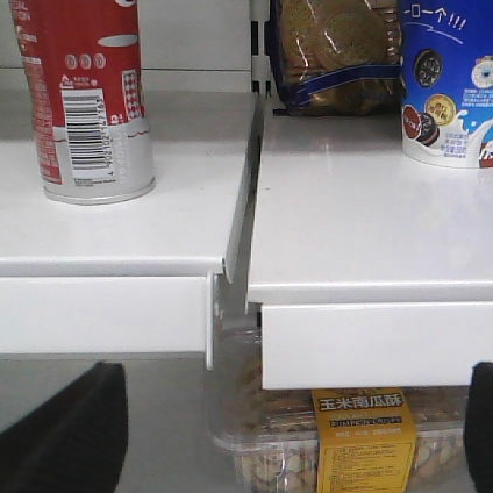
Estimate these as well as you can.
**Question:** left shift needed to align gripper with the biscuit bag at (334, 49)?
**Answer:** nope

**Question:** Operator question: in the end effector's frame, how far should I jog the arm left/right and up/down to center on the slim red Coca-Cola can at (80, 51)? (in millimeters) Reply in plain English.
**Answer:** The alignment correction needed for the slim red Coca-Cola can at (80, 51) in the gripper frame is 88 mm left and 65 mm up.

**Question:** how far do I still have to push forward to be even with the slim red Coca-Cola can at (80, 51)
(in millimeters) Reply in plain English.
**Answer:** About 154 mm, forward only.

